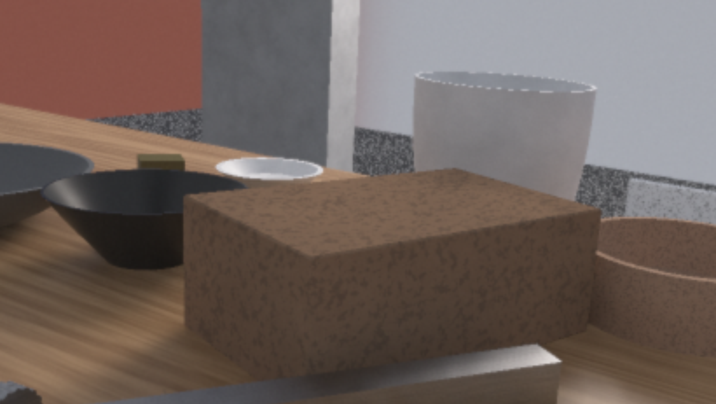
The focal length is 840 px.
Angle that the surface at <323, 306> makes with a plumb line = 0°
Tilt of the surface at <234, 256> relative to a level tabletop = 90°
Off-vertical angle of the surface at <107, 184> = 37°
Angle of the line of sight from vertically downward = 76°
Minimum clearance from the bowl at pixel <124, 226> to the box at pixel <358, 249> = 4 cm
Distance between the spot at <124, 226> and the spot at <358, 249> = 15 cm
